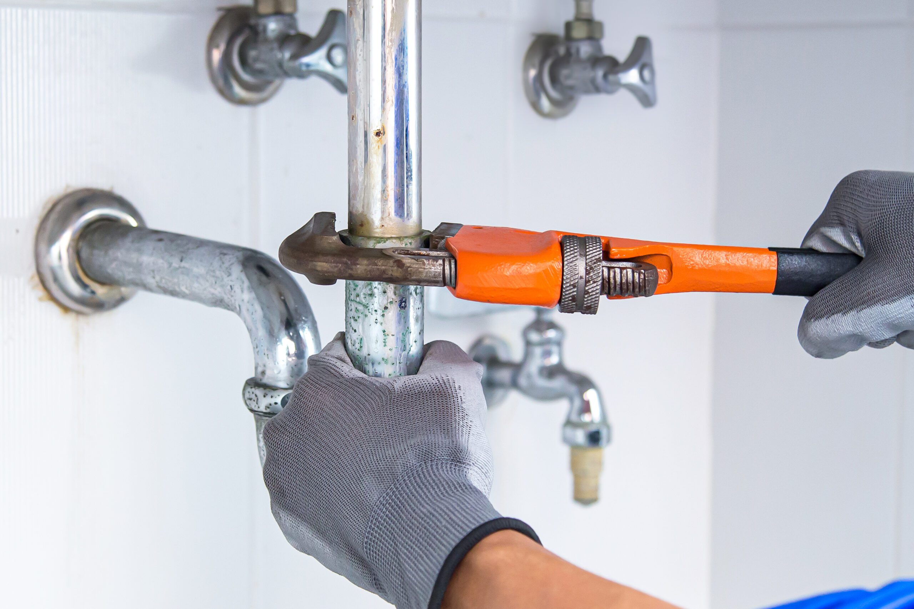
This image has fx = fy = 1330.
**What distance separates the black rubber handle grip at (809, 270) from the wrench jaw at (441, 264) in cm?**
18.9

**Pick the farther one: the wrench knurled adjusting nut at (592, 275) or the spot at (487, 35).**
spot at (487, 35)

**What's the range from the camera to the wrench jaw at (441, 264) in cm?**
56.9

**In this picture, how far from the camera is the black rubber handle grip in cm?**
63.8

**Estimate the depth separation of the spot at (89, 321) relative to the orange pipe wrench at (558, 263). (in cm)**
13.1

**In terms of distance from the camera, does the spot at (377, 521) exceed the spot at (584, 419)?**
no

